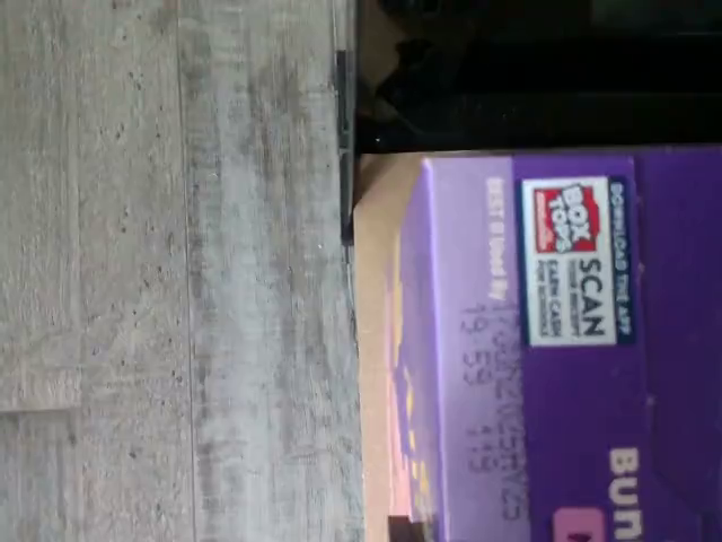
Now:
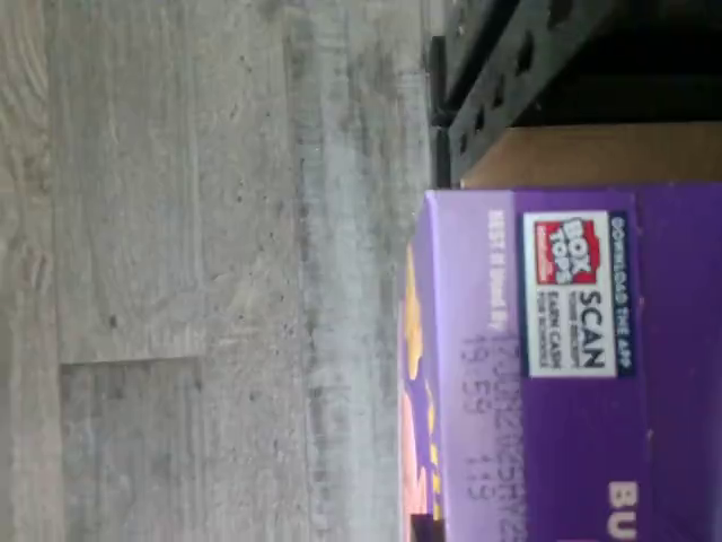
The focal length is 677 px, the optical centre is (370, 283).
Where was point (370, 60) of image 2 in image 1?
[274, 76]
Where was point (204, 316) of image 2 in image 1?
[81, 361]
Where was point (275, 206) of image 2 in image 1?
[165, 236]
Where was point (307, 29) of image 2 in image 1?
[204, 43]
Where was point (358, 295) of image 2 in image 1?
[257, 336]
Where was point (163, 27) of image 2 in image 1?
[44, 41]
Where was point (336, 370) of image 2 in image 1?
[230, 423]
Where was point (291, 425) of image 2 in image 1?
[177, 485]
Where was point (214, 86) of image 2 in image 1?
[99, 104]
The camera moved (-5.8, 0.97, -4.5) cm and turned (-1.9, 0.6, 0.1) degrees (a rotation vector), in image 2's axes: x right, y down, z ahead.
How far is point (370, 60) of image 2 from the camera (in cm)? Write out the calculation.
Match in image 1: (274, 76)
Lens distortion: small
Corrected for the turn = (274, 76) rotated by (1.9, -0.6, -0.1) degrees = (265, 51)
Parallax in x = 265 - 370 = -105 px
Pixels from centre = 265 - 370 = -105 px
Depth = (focal length * move right - pixels from centre * move ahead) / parallax = (677 * (-5.8) - (-105) * (-4.5)) / (-105) = (-3926.6 - 472.5) / (-105) = -4399.1 / (-105) = 41.9 cm
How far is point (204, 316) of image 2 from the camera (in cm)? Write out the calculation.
Match in image 1: (81, 361)
Lens distortion: small
Corrected for the turn = (81, 361) rotated by (1.9, -0.6, -0.1) degrees = (74, 339)
Parallax in x = 74 - 204 = -130 px
Pixels from centre = 74 - 370 = -296 px
Depth = (focal length * move right - pixels from centre * move ahead) / parallax = (677 * (-5.8) - (-296) * (-4.5)) / (-130) = (-3926.6 - 1332) / (-130) = -5258.6 / (-130) = 40.5 cm
